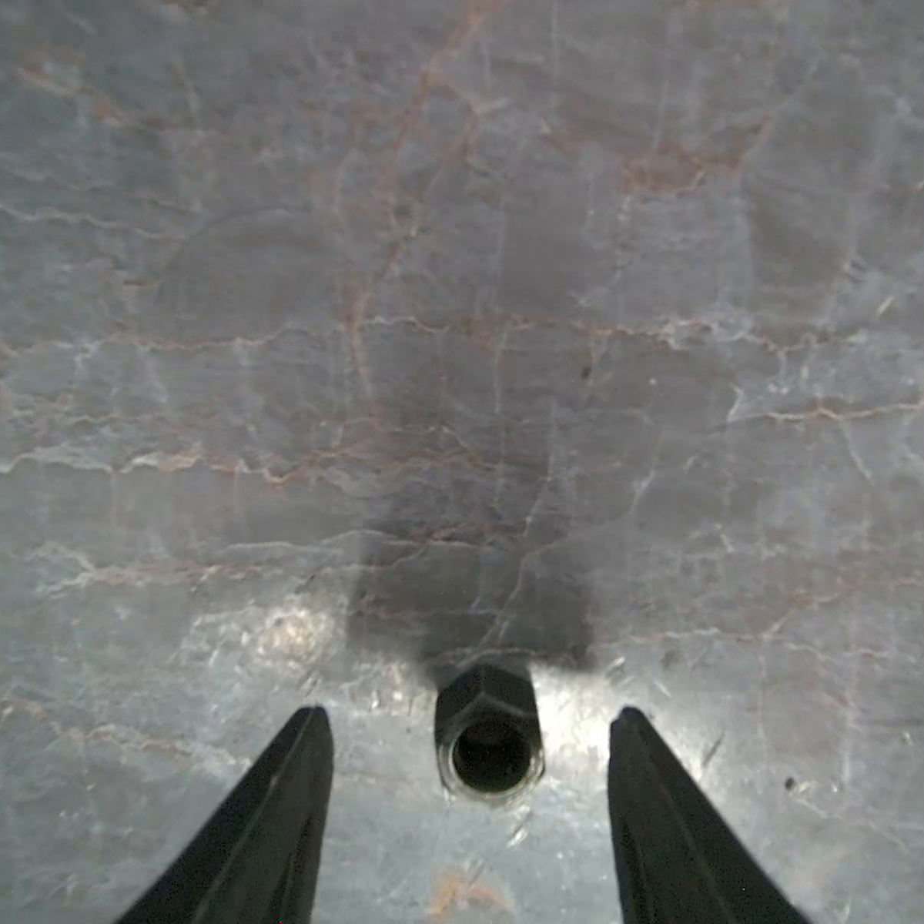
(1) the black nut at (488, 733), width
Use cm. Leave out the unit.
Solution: 2.0
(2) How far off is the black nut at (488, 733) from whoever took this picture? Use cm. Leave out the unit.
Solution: 10.2
